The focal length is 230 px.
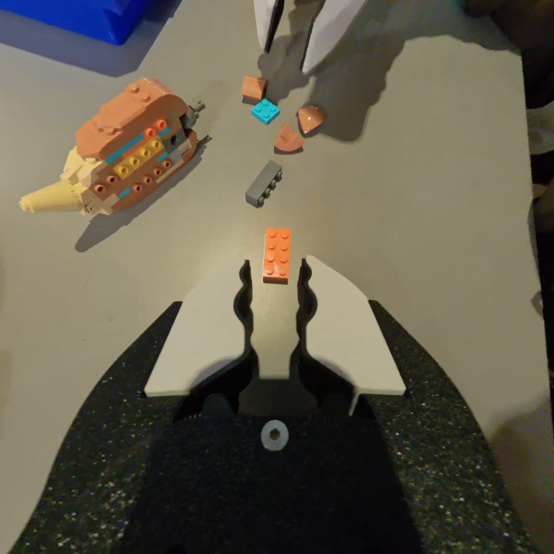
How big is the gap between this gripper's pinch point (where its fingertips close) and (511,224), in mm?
179

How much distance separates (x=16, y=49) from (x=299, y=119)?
0.223m

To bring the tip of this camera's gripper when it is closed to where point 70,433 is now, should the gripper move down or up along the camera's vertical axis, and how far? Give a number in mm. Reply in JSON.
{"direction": "down", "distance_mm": 46}

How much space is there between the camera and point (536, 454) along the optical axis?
135mm

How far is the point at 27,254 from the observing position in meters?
0.142

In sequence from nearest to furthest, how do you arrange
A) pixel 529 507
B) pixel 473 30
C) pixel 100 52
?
pixel 529 507, pixel 100 52, pixel 473 30

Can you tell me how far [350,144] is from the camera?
0.180m

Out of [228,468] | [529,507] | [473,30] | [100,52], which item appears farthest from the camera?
[473,30]

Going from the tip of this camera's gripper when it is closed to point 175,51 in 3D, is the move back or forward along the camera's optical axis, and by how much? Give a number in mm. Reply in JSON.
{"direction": "forward", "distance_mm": 45}

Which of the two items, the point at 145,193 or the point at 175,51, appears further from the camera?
the point at 175,51

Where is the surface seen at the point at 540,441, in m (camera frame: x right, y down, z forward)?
(0.155, 0.097, 0.137)

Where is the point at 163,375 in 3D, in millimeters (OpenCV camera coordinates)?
(-32, 28, 66)

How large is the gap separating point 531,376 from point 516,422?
3.0 centimetres

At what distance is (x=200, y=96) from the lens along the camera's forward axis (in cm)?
18.1

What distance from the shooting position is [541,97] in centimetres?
24.2

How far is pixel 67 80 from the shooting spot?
0.175 metres

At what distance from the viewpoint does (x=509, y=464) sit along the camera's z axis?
133 mm

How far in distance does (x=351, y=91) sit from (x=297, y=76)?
0.046 meters

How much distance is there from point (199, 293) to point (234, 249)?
0.061 m

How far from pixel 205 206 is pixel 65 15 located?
184 mm

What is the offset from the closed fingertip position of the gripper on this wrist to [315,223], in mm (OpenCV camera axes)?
(28, -28, 18)

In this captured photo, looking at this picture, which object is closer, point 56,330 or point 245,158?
point 56,330

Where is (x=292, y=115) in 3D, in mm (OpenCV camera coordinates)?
(12, -127, 183)

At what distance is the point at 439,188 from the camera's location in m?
0.176

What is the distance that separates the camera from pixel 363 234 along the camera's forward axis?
16.2 cm

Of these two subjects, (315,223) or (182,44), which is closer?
(315,223)

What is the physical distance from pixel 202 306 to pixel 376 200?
145 mm
